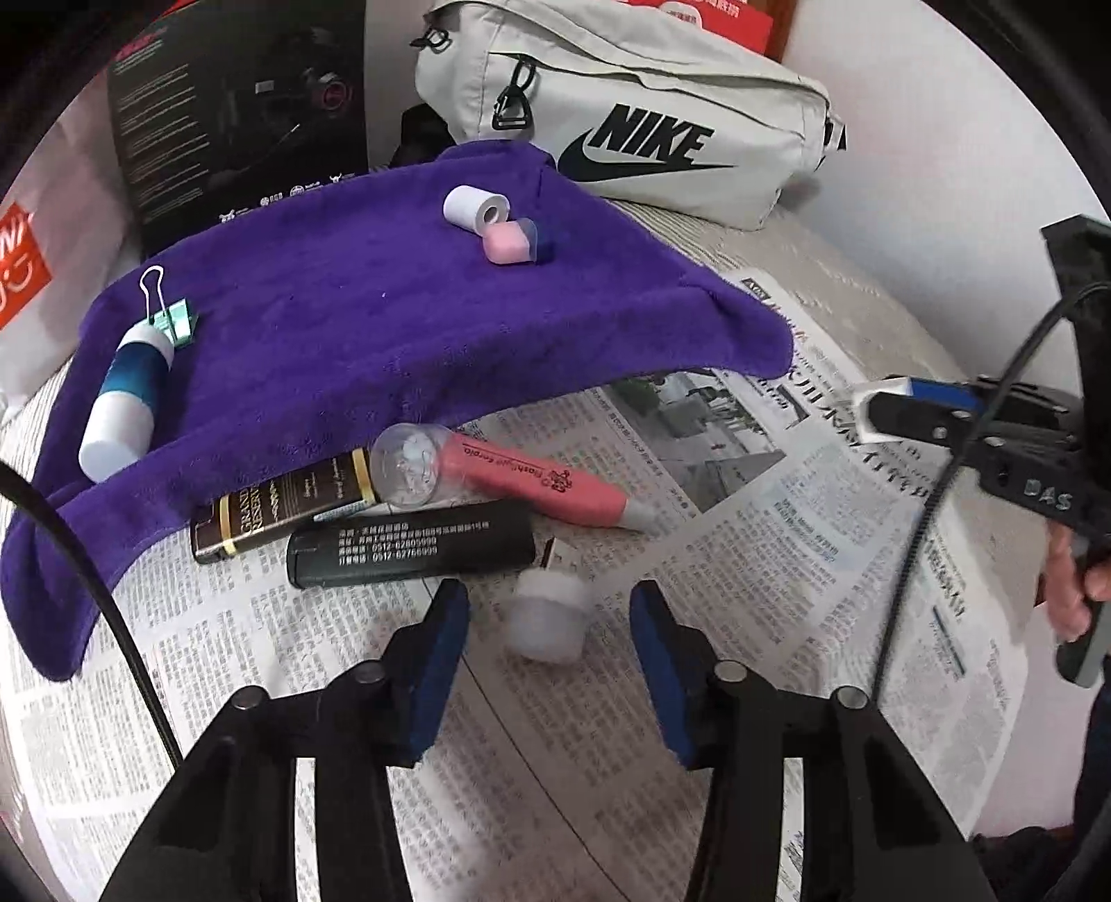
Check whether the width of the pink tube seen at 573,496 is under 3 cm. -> Yes.
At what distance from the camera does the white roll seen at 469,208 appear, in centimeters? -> 21.2
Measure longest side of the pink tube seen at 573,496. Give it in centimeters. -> 7.6
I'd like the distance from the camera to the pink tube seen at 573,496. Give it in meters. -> 0.137
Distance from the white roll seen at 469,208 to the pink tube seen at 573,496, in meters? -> 0.190
